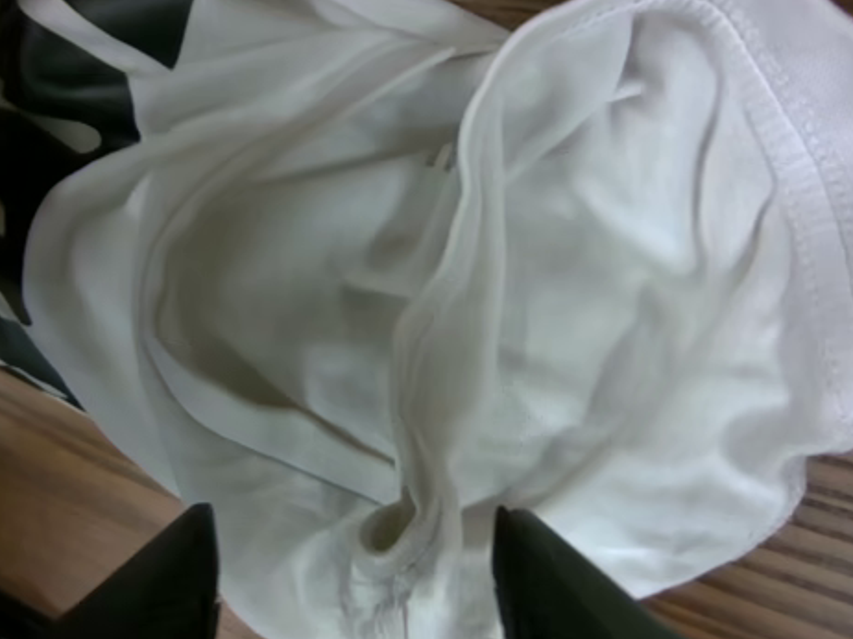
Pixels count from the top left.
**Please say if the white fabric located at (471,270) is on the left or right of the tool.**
right

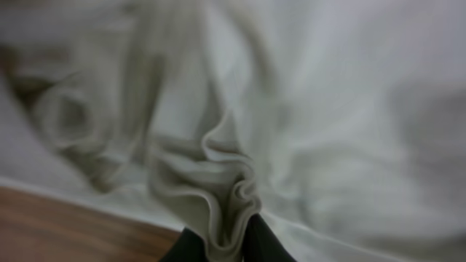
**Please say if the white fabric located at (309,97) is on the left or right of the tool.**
right

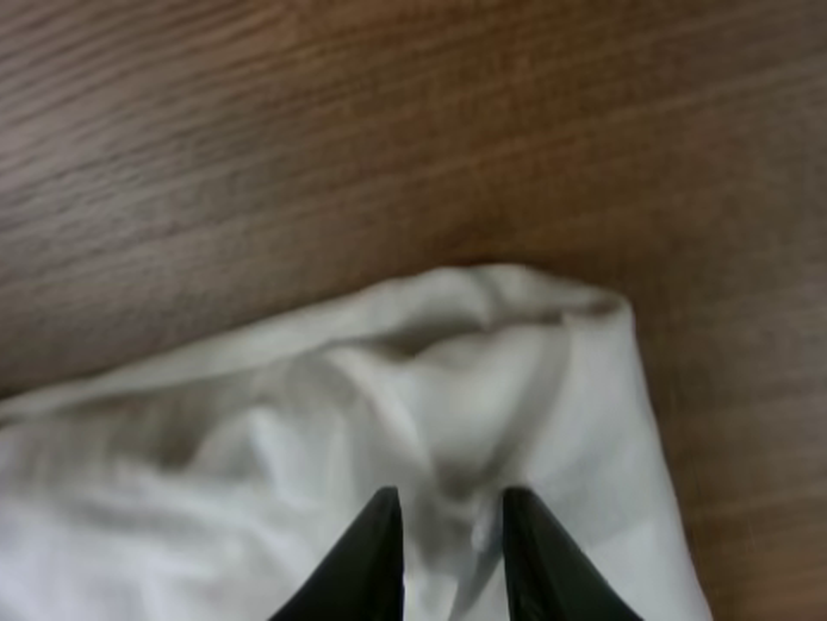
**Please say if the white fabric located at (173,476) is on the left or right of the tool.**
left

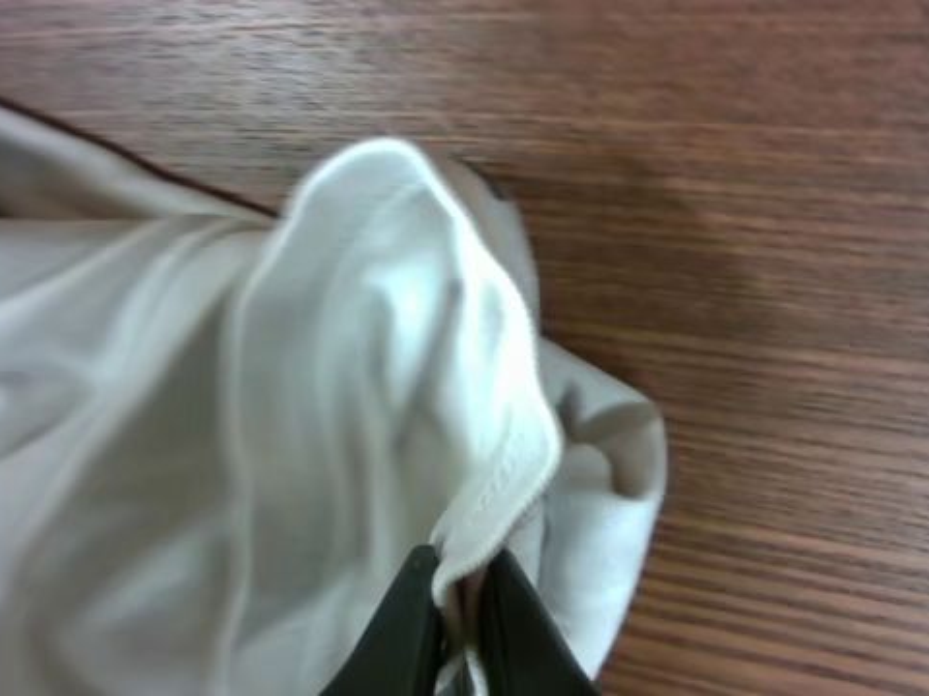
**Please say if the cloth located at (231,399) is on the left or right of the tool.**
left

